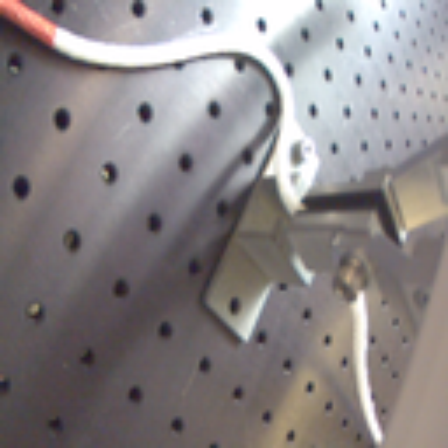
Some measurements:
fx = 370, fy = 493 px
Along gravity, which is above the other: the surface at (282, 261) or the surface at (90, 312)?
Of the surface at (282, 261) and the surface at (90, 312), the surface at (282, 261) is higher.
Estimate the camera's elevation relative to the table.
The camera is 13.7 cm above the table.
